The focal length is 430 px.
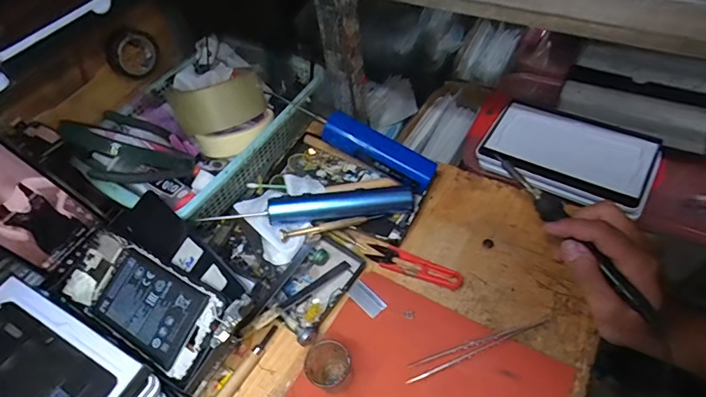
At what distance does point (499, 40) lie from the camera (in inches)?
23.41

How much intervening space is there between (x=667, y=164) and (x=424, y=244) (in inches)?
10.73

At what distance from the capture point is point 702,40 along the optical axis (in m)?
0.266

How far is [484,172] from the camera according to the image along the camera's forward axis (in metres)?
0.524

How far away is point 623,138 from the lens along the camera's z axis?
46.4 centimetres

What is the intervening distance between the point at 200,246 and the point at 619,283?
0.357 metres

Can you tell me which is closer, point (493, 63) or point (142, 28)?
point (142, 28)

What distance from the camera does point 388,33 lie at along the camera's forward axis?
0.785m

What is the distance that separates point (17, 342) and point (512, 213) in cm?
45.9

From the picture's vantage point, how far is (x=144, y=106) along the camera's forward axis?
0.536 meters

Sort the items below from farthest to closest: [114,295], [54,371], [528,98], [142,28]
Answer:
[528,98], [142,28], [114,295], [54,371]

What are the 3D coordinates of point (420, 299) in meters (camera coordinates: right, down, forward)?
(0.065, 0.097, 0.413)

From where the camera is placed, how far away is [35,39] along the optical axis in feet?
1.150

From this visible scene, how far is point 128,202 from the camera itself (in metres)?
0.437

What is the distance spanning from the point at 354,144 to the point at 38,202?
300mm

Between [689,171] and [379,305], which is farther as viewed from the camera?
[689,171]

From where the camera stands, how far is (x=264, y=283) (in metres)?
0.437

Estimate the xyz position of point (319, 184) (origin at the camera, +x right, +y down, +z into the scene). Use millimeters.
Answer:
(-40, -17, 501)

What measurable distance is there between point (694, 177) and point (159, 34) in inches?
24.50

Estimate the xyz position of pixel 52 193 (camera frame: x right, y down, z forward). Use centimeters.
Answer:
(-26.9, -0.4, 38.4)

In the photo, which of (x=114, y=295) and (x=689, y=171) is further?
(x=689, y=171)

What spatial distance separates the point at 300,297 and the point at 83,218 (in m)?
0.222

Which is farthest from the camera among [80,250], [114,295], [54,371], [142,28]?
[142,28]
